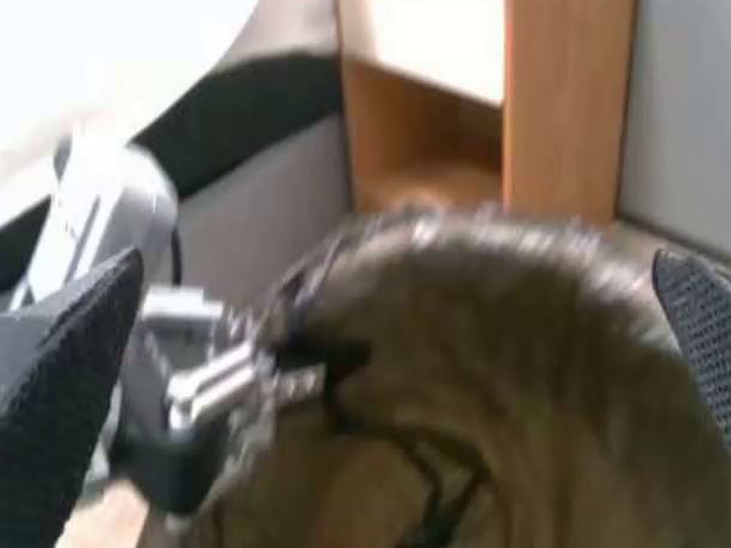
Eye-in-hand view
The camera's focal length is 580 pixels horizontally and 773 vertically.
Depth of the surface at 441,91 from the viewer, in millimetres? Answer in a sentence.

The camera is separated from the surface at 441,91 by 1235 mm.

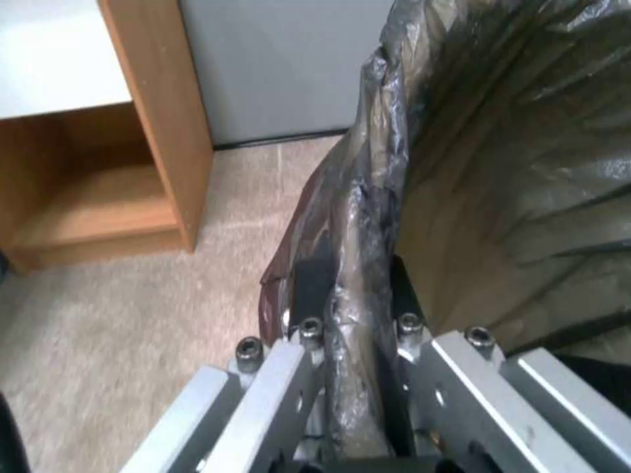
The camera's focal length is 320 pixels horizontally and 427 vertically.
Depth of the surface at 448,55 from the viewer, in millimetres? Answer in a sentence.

The camera is separated from the surface at 448,55 by 132 mm.

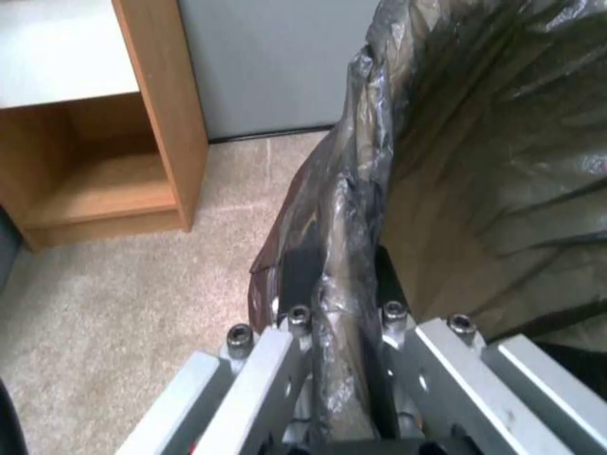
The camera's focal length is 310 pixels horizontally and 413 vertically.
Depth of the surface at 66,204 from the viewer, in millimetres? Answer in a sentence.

The camera is separated from the surface at 66,204 by 773 mm.

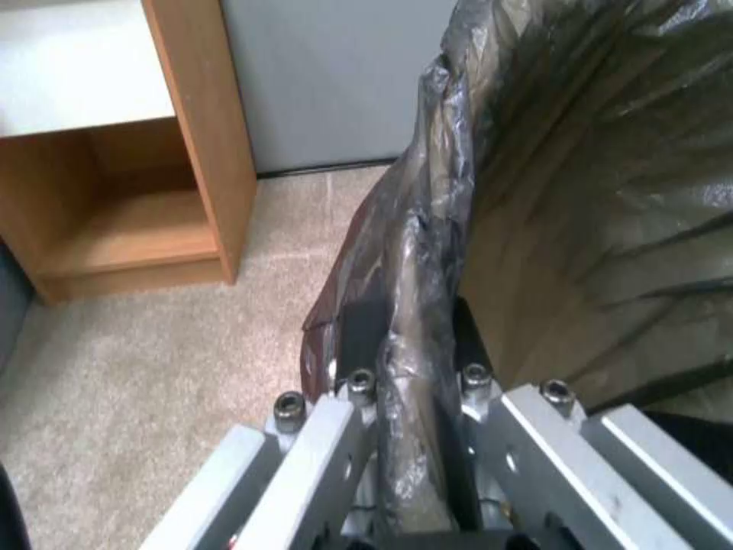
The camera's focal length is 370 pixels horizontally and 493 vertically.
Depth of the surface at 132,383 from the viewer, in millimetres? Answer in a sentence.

The camera is separated from the surface at 132,383 by 653 mm.

